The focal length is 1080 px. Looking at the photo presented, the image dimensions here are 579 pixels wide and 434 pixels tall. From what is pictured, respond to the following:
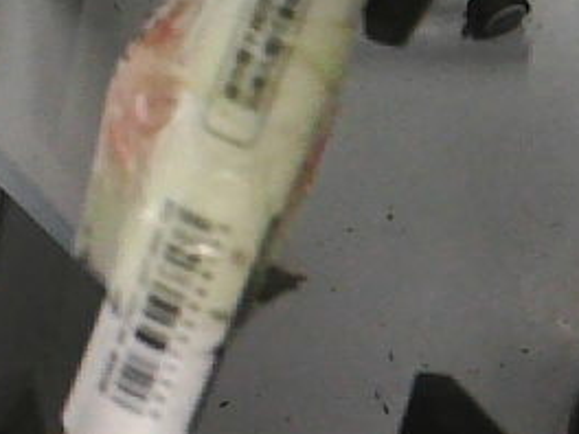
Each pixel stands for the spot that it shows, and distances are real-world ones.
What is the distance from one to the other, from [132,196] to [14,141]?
0.36 meters

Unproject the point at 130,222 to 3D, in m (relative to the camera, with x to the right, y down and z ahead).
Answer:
(-0.017, 0.001, 0.116)

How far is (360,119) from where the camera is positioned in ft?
3.90

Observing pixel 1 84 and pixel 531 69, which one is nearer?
pixel 1 84

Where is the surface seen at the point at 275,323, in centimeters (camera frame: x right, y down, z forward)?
(-1.5, 10.8, 111.5)

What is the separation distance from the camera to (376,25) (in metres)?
0.11

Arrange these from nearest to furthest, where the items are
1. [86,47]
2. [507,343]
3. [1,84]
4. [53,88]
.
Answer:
[1,84]
[53,88]
[86,47]
[507,343]

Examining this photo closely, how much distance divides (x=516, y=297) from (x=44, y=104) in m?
0.70

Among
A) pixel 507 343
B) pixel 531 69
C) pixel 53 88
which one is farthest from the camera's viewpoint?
pixel 531 69

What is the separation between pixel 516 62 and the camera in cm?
119.1

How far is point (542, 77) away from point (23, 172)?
82.0cm

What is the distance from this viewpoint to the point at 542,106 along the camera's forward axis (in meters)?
1.17

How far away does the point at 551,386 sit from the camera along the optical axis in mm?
1071

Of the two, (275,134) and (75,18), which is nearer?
(275,134)

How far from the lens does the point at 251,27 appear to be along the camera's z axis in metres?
0.10

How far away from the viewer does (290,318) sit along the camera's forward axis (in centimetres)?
111.4

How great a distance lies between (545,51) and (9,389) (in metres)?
1.15

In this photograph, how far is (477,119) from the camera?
117.3 centimetres

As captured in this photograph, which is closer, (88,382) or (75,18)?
(88,382)

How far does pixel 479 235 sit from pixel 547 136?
13.1cm

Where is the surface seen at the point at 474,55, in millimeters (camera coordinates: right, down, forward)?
(204, -178, 1200)

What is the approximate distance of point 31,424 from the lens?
10.5cm
